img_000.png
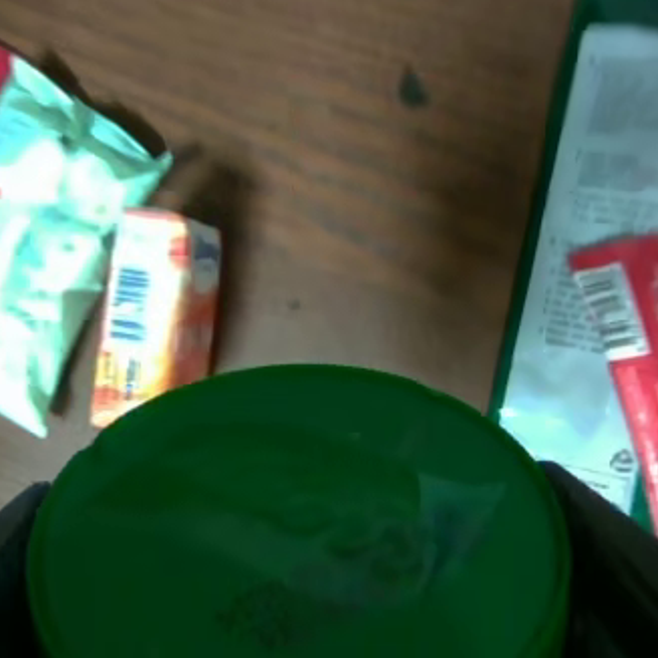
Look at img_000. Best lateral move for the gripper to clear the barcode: left.
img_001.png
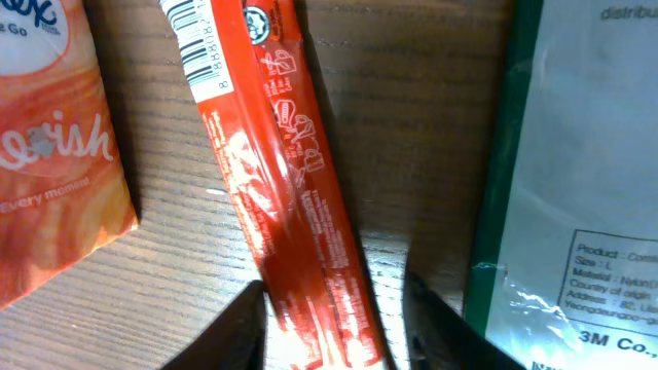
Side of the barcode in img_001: left.
